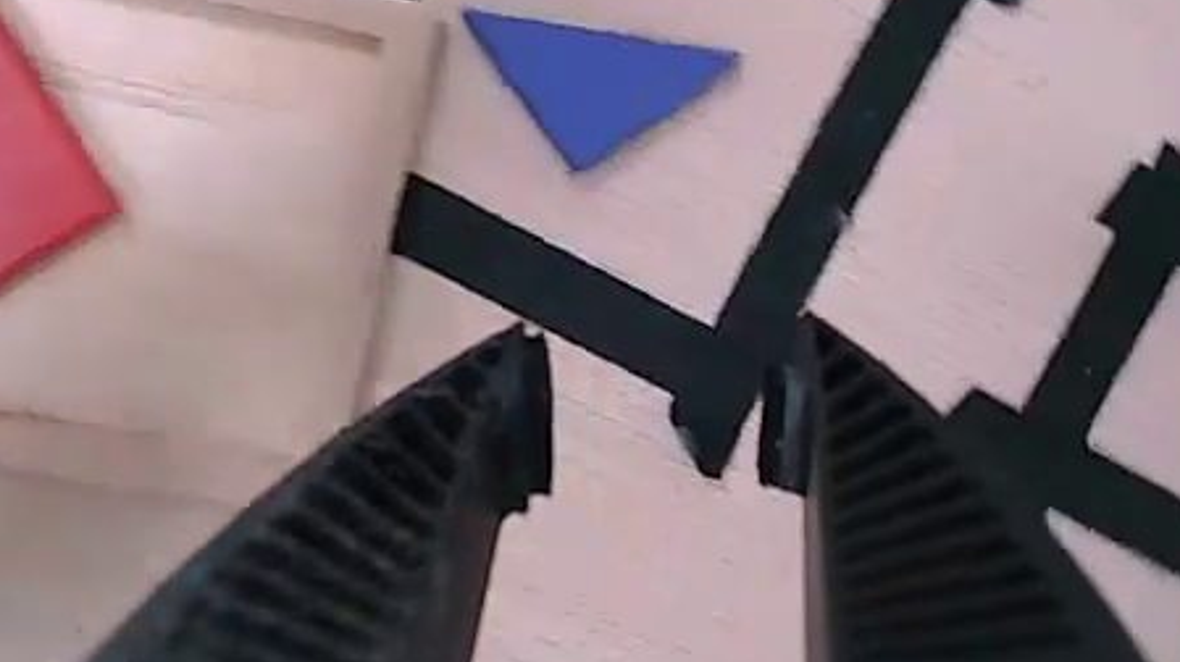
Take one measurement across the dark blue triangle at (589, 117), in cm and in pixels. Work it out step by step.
True size ≈ 3.4 cm
Edge pixels: (580, 175), (603, 30)
Apparent size = √((603 - 580)² + (175 - 30)²) = 147 px
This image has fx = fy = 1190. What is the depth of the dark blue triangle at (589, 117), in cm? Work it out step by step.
Distance from the camera = focal length × true size / apparent size = 1190 × 3.4 / 147 = 27.5 cm
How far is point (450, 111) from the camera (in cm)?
28.2
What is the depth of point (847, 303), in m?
0.295
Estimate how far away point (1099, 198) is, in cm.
30.0
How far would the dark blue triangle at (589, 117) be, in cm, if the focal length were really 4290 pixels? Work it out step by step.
Distance from the camera = focal length × true size / apparent size = 4290 × 3.4 / 147 = 99.2 cm
